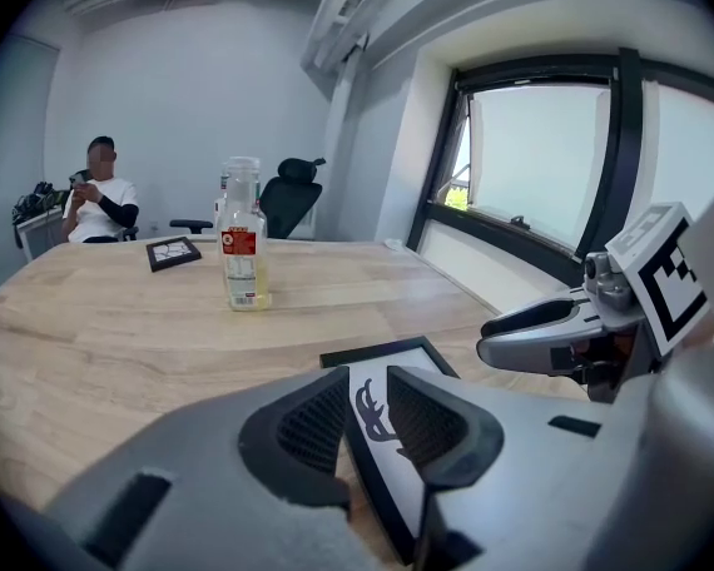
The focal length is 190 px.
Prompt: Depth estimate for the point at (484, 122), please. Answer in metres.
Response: 0.746

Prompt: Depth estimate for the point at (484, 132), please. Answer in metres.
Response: 0.780

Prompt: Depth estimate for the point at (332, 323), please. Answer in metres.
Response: 0.273

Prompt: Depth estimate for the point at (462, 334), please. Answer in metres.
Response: 0.299

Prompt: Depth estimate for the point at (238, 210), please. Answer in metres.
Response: 0.190

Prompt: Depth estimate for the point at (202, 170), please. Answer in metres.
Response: 1.244

